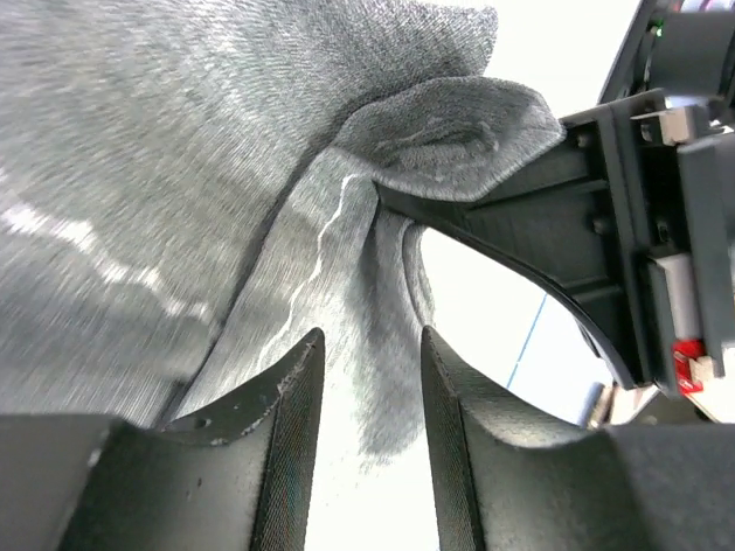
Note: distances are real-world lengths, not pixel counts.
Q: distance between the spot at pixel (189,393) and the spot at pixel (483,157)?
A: Estimated: 4.9 in.
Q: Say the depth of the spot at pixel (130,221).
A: About 4.8 in.
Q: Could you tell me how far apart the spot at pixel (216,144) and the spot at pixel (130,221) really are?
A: Just about 1.3 in.
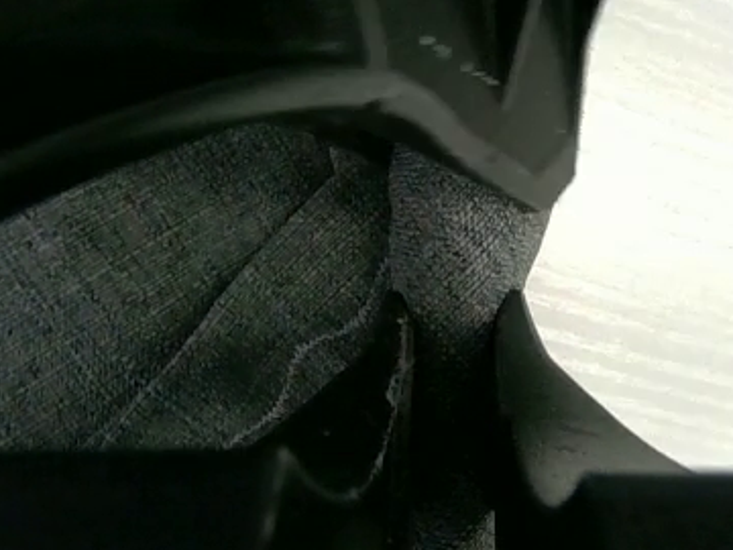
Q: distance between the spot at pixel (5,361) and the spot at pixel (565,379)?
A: Estimated: 4.2 in.
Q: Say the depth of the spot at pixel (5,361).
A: About 6.2 in.
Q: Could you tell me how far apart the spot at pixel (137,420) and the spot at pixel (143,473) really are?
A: Just about 5.1 in.
